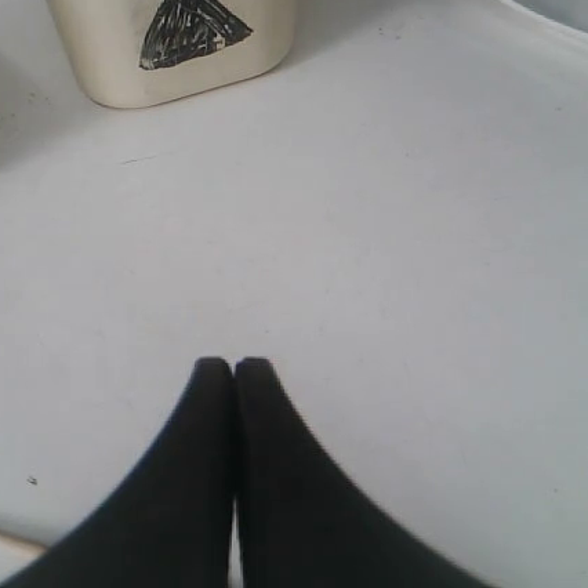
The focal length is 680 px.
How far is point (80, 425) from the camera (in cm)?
27.3
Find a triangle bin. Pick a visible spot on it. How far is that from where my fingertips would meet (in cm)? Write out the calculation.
Where the fingertips would meet: pixel (231, 406), depth ≈ 12.0 cm
Triangle bin: pixel (199, 22), depth ≈ 42.3 cm
Ahead = object depth - fingertip depth = 42.3 - 12.0 = 30.3 cm
Right of the fingertips ≈ -1.6 cm
Down from the fingertips ≈ -15.8 cm
Total distance = sqrt(ahead^2 + right^2 + down^2) = sqrt(30.3^2 + (-1.6)^2 + (-15.8)^2) = 34.2 cm
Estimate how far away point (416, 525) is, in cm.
22.6
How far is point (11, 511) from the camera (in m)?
0.250
